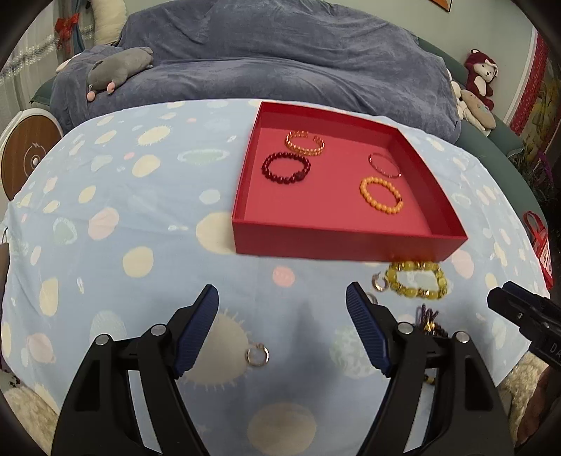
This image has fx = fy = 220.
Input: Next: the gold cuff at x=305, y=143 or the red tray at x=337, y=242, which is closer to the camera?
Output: The red tray
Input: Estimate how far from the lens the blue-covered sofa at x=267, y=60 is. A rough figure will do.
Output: 85 centimeters
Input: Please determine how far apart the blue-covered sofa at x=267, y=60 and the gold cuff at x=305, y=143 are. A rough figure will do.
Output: 90 centimeters
